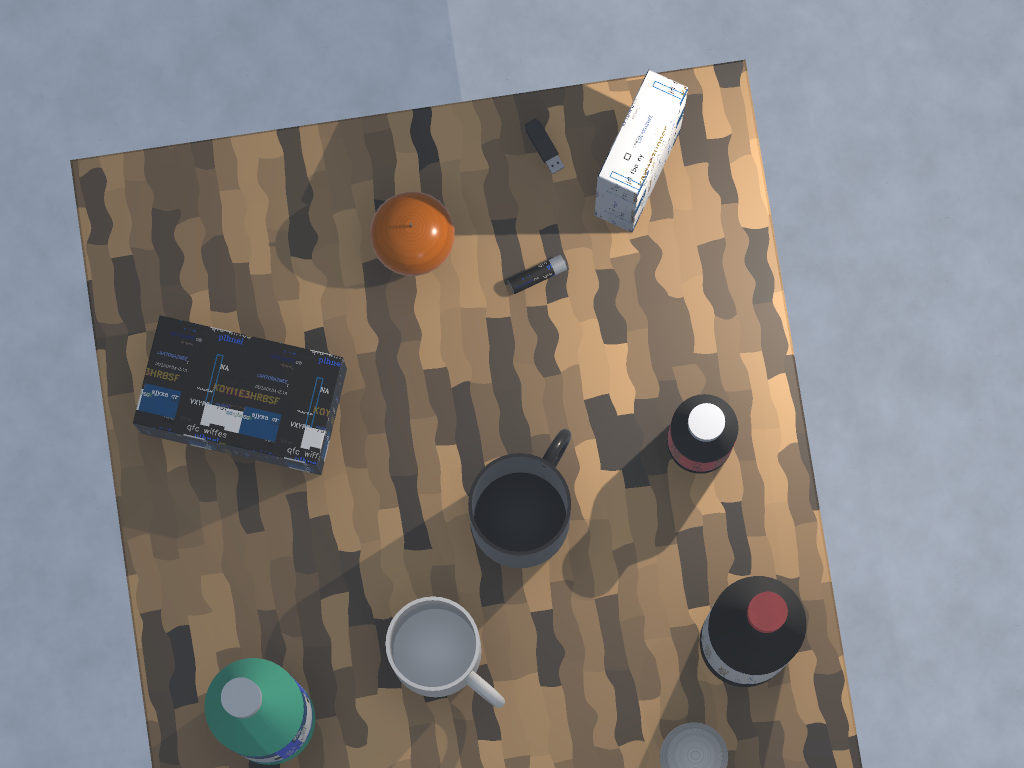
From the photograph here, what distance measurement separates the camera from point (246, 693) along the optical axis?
267.4 centimetres

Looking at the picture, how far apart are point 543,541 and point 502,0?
118.5 centimetres

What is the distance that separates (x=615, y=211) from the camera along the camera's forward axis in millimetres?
2976

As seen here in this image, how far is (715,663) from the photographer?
9.475 ft

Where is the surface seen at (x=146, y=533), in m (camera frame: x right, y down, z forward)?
(-0.309, 0.126, 2.996)

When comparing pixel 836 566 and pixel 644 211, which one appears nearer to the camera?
pixel 644 211

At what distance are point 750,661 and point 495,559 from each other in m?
0.29

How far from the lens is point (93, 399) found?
3962mm

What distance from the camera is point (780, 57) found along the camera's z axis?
4015mm

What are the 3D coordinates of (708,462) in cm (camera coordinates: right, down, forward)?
(16.2, 6.5, 292.8)

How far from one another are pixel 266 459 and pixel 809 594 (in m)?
0.47

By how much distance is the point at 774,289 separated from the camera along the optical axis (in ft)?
9.92

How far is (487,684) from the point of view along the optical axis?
2.90 m

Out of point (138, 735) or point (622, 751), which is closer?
point (622, 751)

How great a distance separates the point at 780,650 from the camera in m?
2.77

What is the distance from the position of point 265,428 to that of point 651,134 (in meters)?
0.40
